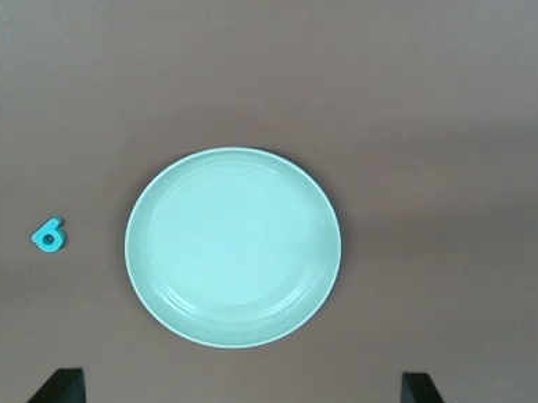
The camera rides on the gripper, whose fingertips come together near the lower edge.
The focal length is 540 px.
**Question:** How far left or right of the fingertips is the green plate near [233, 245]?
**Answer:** 3.3 cm left

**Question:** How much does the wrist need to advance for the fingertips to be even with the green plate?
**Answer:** Approximately 34.8 cm

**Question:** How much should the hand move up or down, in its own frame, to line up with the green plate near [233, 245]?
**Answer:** 3.5 cm down

